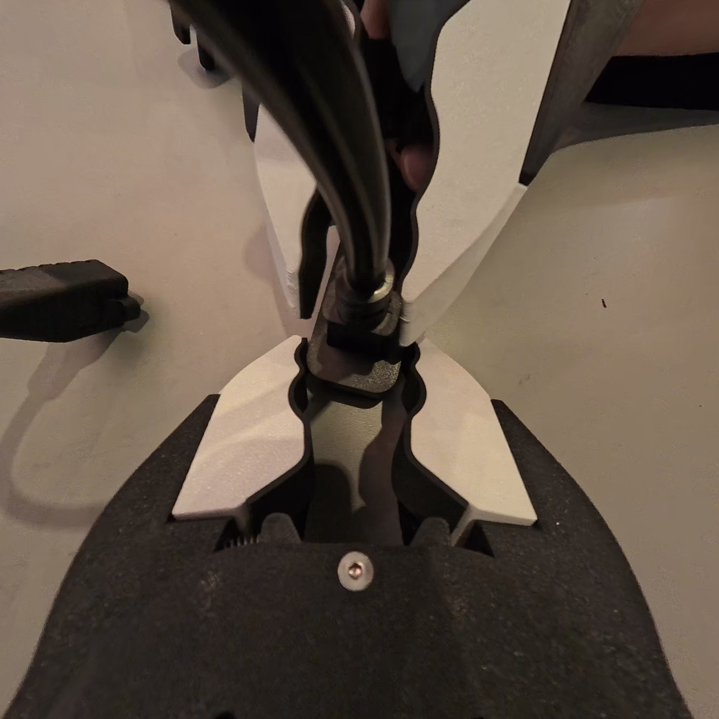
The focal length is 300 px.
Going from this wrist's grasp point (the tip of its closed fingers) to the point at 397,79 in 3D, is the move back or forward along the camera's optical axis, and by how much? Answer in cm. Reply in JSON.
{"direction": "back", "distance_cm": 4.7}

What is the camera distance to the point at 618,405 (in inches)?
5.59

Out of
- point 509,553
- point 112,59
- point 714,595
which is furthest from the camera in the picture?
point 112,59

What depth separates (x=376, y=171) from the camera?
4.3 cm

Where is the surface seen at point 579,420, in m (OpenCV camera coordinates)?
(0.103, 0.028, 0.141)

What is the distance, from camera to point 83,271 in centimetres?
12.6

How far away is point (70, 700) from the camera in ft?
0.12

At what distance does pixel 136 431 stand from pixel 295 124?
15.0cm

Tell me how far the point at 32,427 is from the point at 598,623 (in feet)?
0.68

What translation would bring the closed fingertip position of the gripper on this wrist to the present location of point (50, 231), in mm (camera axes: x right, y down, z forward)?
(-162, -59, 15)

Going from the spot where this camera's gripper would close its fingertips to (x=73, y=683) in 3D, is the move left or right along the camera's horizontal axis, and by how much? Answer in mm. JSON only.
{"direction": "left", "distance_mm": 36}

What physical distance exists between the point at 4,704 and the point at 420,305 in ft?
0.70

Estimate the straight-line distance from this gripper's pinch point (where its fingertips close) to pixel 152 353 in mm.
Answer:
99

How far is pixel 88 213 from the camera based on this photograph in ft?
0.53

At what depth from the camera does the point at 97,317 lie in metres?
0.13

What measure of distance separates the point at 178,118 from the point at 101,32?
8.6 cm

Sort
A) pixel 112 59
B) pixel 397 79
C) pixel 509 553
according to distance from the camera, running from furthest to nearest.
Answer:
pixel 112 59
pixel 397 79
pixel 509 553

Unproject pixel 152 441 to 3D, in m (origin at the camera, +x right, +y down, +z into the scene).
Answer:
(-0.094, 0.037, 0.137)

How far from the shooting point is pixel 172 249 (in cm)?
15.7

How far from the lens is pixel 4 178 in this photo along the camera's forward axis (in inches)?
6.50

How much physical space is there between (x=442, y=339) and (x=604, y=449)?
88mm

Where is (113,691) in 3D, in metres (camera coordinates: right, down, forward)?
(-0.031, 0.041, 0.038)

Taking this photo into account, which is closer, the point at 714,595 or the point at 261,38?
the point at 261,38

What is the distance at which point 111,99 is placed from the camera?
178 millimetres

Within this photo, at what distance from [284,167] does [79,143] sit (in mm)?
169

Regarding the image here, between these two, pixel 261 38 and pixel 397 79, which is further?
pixel 397 79
